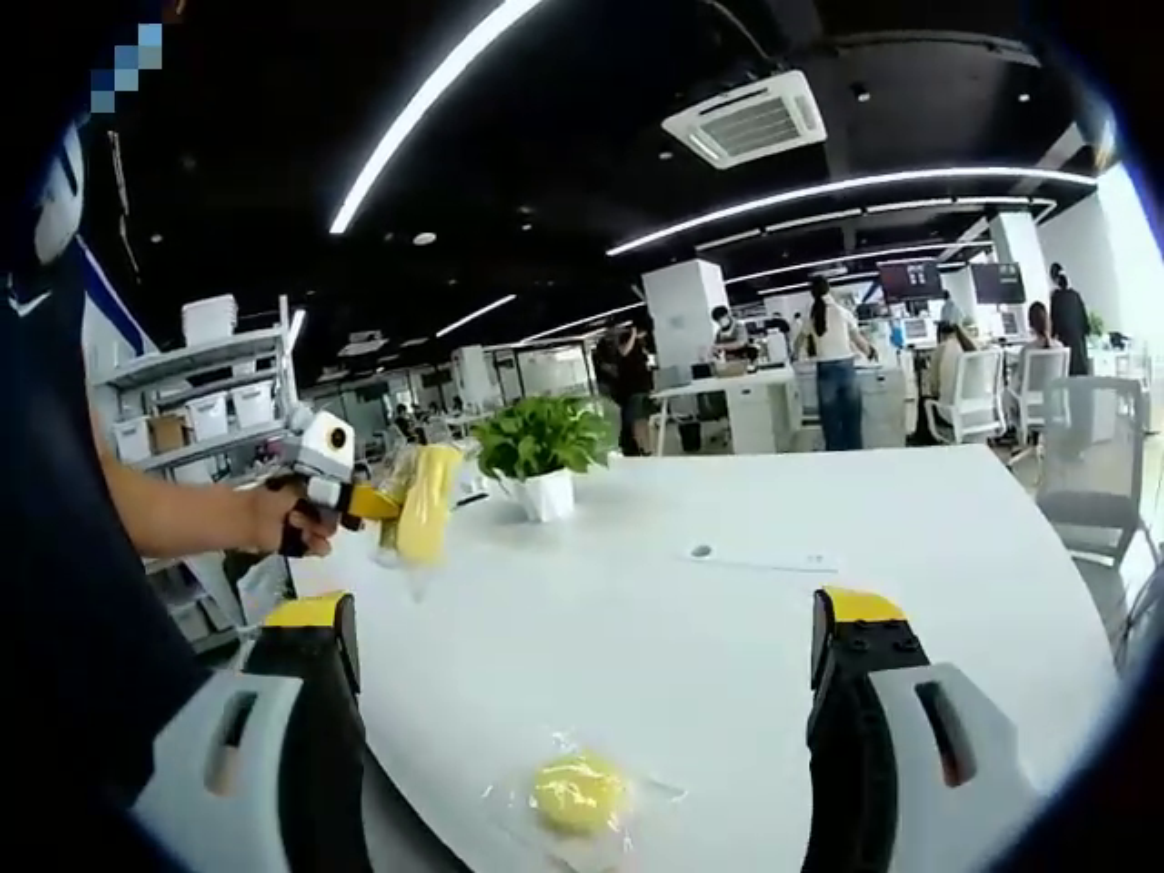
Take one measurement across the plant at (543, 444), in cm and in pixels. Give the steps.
Real span ≈ 18.0 cm
Opposite edges: (538, 398), (547, 472)
Span in pixels = √((547 - 538)² + (472 - 398)²) = 75 px
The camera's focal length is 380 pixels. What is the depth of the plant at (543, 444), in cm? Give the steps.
Distance from the camera = focal length · real span / span in pixels = 380 · 18.0 / 75 = 91.2 cm
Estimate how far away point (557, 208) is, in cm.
307.8
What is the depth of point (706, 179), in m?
2.710
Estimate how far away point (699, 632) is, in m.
0.438
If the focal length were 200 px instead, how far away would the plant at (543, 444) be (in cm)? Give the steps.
Distance from the camera = focal length · real span / span in pixels = 200 · 18.0 / 75 = 48.0 cm
